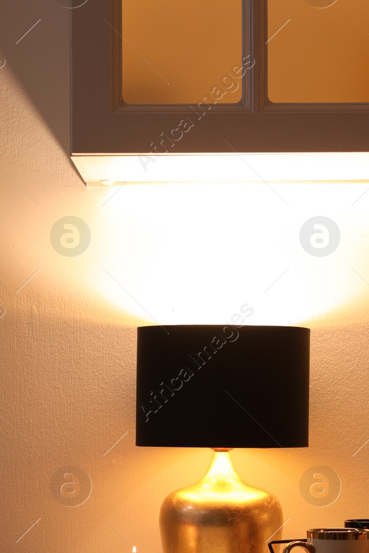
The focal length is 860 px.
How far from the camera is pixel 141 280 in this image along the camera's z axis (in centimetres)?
184

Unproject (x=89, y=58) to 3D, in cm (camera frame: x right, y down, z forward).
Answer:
(-17, -38, 157)

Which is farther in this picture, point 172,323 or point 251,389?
point 172,323

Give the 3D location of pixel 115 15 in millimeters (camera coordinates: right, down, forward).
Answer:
(-122, -458, 1580)

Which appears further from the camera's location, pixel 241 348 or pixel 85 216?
pixel 85 216

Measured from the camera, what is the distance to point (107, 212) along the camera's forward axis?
1.86 meters

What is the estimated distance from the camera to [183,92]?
1.57m

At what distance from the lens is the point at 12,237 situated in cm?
186

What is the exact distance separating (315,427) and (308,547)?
1.28 ft

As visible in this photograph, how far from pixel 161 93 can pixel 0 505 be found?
0.90m

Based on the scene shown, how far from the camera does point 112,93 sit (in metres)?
1.57

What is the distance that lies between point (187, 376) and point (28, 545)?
22.1 inches

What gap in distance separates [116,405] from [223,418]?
36 cm

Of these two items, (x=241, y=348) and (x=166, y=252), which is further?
(x=166, y=252)

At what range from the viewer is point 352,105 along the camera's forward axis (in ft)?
5.10

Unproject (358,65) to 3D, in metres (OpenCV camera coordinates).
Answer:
(0.31, -0.37, 1.56)

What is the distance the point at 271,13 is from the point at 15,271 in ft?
2.42

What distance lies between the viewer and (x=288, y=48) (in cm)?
157

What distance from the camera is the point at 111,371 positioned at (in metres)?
1.82

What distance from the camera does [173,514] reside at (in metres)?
1.57

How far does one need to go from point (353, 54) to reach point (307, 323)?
554 millimetres
